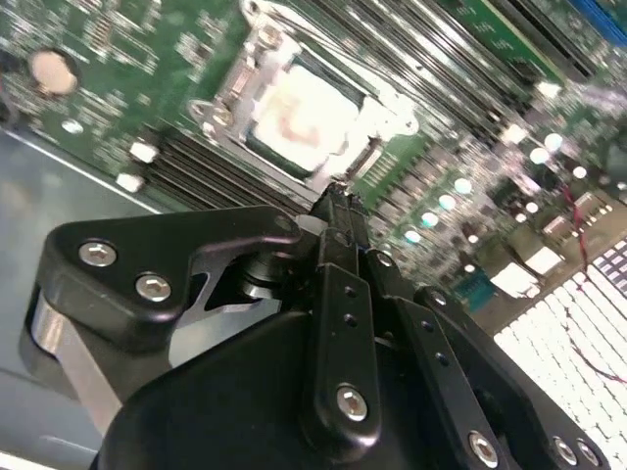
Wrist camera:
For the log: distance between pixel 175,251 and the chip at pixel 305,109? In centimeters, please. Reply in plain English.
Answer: The estimated distance from the chip at pixel 305,109 to pixel 175,251 is 13.1 centimeters.
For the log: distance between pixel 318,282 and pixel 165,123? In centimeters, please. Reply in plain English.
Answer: The estimated distance from pixel 165,123 to pixel 318,282 is 15.3 centimeters.
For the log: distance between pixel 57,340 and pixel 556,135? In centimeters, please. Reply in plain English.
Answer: The estimated distance from pixel 556,135 to pixel 57,340 is 22.4 centimeters.
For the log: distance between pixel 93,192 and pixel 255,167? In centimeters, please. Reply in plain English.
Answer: The estimated distance from pixel 255,167 to pixel 93,192 is 9.0 centimeters.
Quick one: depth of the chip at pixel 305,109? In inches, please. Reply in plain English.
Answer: The depth of the chip at pixel 305,109 is 7.5 inches.
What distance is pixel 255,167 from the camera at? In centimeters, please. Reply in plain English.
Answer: From the viewpoint of this photo, pixel 255,167 is 21.6 centimeters away.
